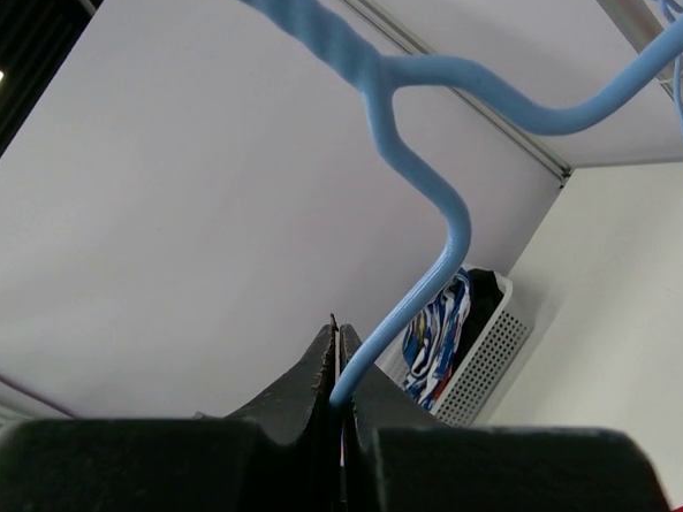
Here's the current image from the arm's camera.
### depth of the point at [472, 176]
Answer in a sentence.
The point at [472, 176] sits 98.1 centimeters from the camera.

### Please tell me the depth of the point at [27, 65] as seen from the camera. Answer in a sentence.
Measured from the camera, the point at [27, 65] is 272.7 centimeters away.

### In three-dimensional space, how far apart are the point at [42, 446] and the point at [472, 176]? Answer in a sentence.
Taking depth into account, the point at [42, 446] and the point at [472, 176] are 101.4 centimeters apart.

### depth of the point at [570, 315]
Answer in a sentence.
The camera sees the point at [570, 315] at a depth of 73.9 centimeters.

